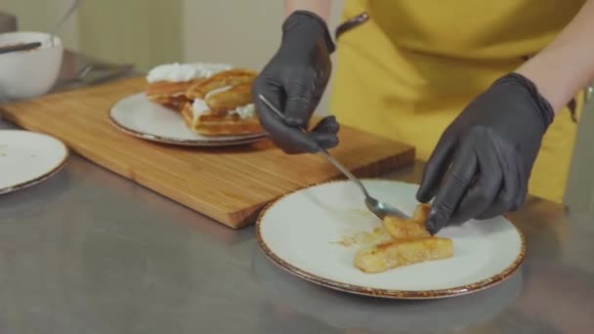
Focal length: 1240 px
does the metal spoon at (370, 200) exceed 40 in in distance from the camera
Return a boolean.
true

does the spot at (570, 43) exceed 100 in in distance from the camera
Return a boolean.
false

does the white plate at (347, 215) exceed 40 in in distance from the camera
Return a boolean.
true

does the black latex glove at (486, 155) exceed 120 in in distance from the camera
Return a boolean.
false

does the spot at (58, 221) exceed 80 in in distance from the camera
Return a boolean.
false

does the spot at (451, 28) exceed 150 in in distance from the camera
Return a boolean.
false

